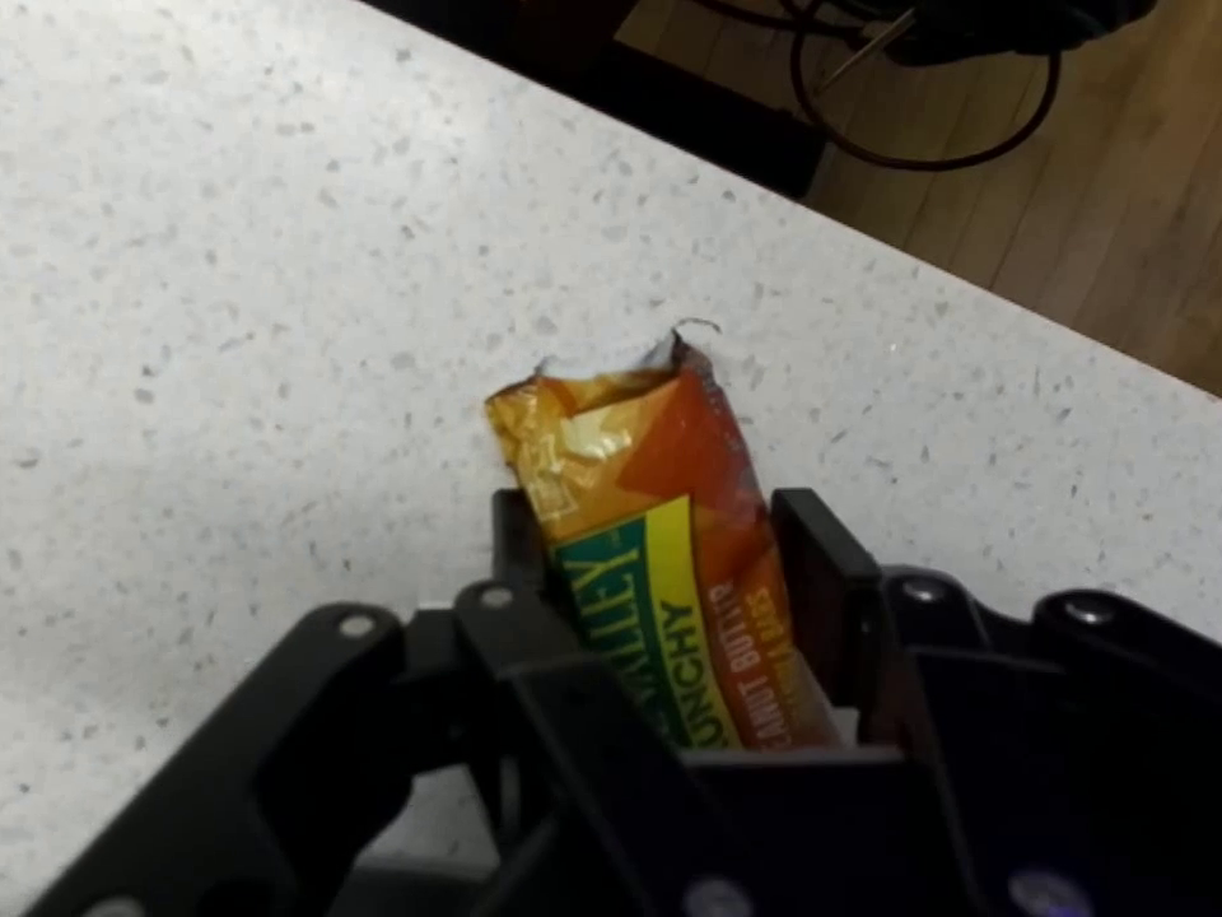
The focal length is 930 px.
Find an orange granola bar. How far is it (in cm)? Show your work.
Pixel: (656, 536)
Edge pixels: (571, 599), (770, 523)
Apparent size = √((770 - 571)² + (599 - 523)²) = 213 px
Actual size ≈ 3.6 cm
Distance from the camera = focal length · actual size / apparent size = 930 · 3.6 / 213 = 15.7 cm
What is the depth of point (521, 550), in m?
0.147
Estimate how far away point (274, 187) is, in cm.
16.5
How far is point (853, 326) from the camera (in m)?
0.178
